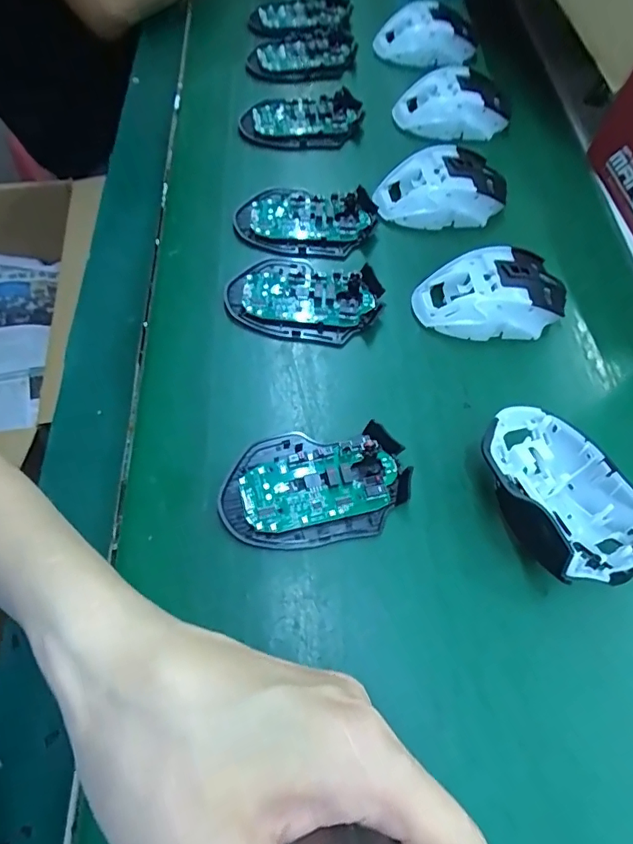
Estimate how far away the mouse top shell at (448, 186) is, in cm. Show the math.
Edge pixels: (372, 196), (506, 195)
Real size ≈ 11.7 cm
Size in pixels = √((506 − 372)² + (196 − 195)²) = 134 px
Focal length ≈ 500 px
Distance = focal length × real size ÷ size in pixels = 500 × 11.7 ÷ 134 = 43.7 cm
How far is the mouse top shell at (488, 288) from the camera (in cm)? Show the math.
Edge pixels: (412, 294), (565, 293)
Real size ≈ 11.7 cm
Size in pixels = √((565 − 412)² + (294 − 293)²) = 153 px
Distance = focal length × real size ÷ size in pixels = 500 × 11.7 ÷ 153 = 38.2 cm
